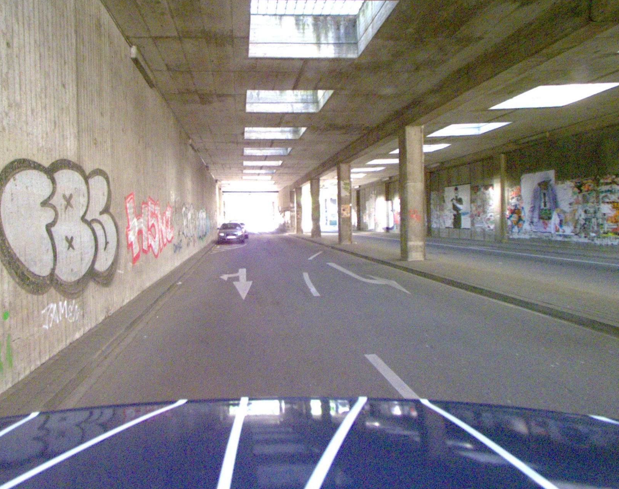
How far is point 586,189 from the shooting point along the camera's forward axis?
617 inches

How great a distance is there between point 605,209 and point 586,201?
29.5 inches

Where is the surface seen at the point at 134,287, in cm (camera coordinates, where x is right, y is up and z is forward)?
(-342, -85, 631)

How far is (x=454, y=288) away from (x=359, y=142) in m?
8.70

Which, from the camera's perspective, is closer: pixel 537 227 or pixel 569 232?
pixel 569 232

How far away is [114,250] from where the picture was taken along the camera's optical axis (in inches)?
210

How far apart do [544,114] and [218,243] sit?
705 inches

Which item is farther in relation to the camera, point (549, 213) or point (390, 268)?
point (549, 213)

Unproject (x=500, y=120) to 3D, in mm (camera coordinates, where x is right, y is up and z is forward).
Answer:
(6387, 4341, 13359)

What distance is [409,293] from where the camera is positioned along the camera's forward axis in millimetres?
7958

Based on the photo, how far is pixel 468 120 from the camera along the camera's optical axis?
13.0 metres

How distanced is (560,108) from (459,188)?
1099 centimetres

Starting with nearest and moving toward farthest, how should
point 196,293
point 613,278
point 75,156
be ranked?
point 75,156, point 196,293, point 613,278

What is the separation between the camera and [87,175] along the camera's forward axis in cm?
428

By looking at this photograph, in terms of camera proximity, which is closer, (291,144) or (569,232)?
(291,144)

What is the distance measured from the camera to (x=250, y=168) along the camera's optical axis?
2206 centimetres

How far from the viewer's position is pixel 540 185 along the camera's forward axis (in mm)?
17698

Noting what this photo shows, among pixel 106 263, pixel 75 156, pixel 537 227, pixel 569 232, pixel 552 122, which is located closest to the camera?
pixel 75 156

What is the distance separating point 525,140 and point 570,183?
2809 mm

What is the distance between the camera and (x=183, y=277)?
966cm

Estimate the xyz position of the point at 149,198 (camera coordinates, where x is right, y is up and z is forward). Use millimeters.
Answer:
(-3730, 1052, 7435)

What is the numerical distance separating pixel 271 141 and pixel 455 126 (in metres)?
6.89

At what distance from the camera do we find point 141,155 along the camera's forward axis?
6.86 metres
